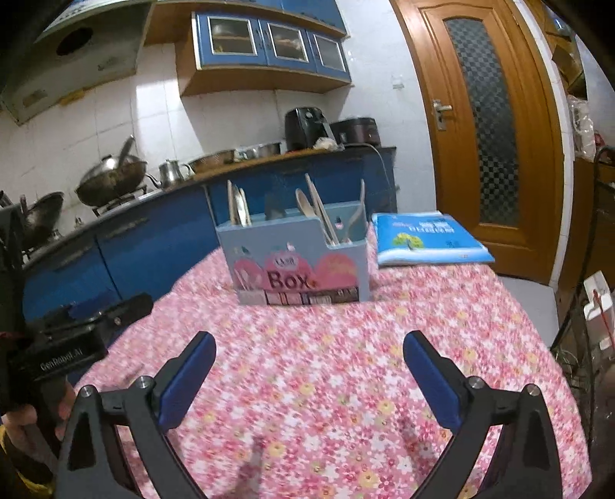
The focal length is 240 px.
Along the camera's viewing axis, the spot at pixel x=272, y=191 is 83.7 centimetres out.
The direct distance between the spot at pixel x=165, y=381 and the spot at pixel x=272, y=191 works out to 84.0 centimetres.
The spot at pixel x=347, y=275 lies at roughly 27.2 centimetres from the camera.
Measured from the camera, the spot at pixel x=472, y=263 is 29.4 centimetres away.
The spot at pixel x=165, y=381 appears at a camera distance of 6.5 centimetres.
